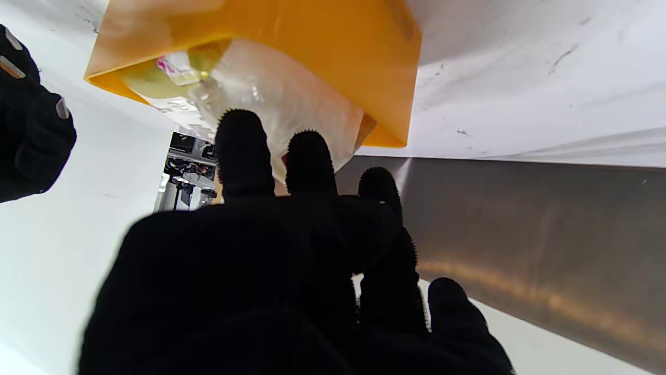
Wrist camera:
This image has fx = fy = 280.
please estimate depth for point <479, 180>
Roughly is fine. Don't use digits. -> three hundred ninety millimetres
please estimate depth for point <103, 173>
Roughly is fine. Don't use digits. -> nine hundred sixty-five millimetres
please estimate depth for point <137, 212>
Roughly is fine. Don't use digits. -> one thousand ninety-two millimetres
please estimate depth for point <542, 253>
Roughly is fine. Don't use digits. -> three hundred nineteen millimetres
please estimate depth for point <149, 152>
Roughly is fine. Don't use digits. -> one thousand seventy-eight millimetres
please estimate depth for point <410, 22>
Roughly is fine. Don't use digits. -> one hundred forty-two millimetres
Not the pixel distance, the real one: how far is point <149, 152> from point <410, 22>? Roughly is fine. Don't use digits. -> one thousand one hundred ninety millimetres
